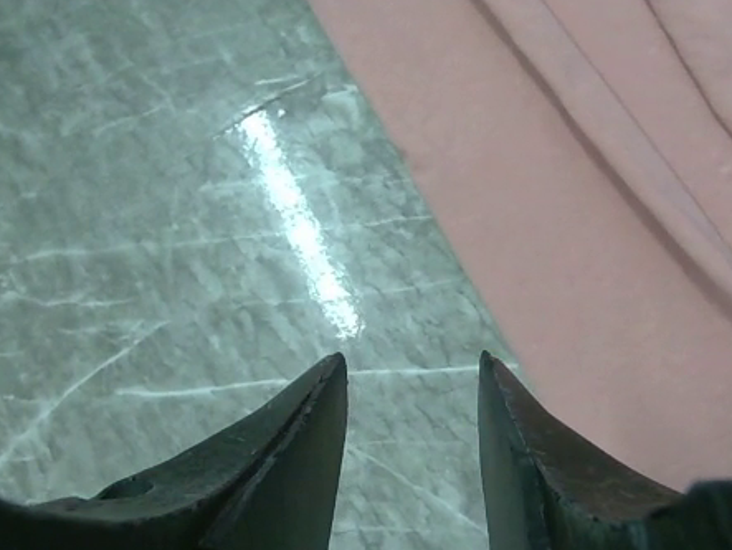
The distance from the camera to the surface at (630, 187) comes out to 28.3 cm.
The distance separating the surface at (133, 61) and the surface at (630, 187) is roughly 28.0 cm.
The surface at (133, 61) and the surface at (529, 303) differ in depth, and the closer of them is the surface at (529, 303).
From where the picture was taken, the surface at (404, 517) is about 30.7 cm away.
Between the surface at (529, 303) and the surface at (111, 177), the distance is 24.2 cm.
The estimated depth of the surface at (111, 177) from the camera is 37.9 cm.
